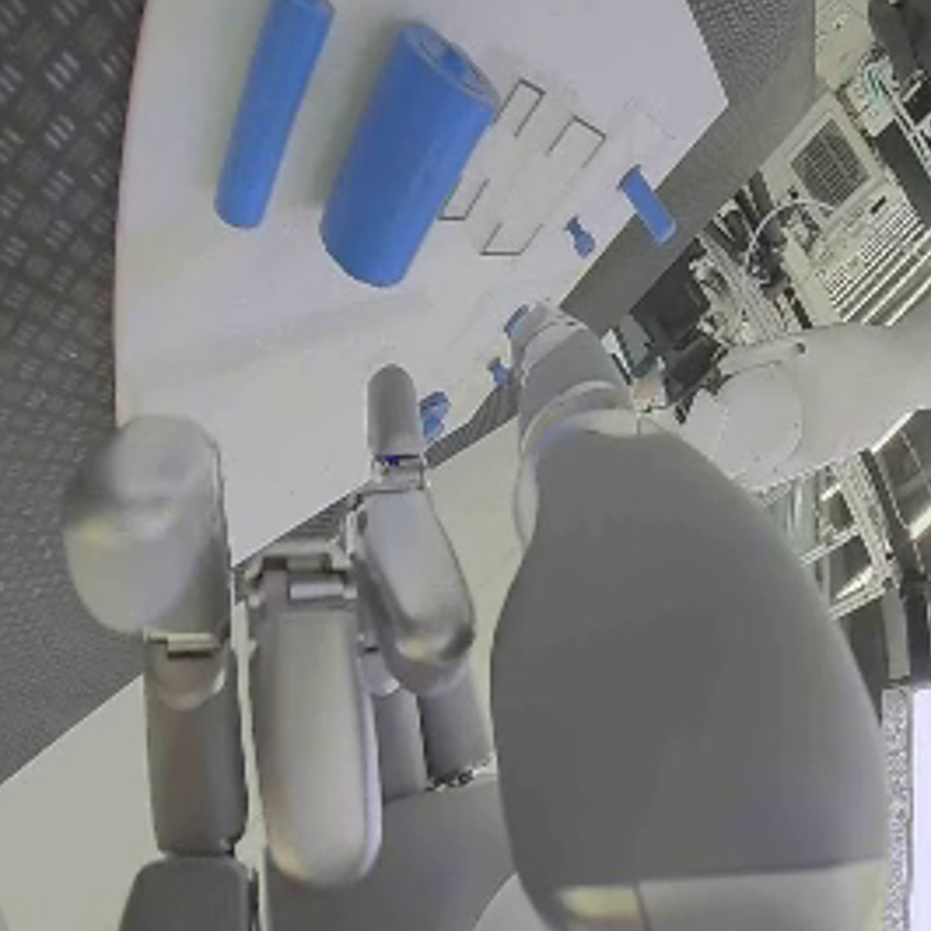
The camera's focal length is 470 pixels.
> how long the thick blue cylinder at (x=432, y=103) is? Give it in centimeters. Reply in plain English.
6.2 cm.
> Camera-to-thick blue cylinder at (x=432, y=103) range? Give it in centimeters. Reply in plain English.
About 10.2 cm from the camera.
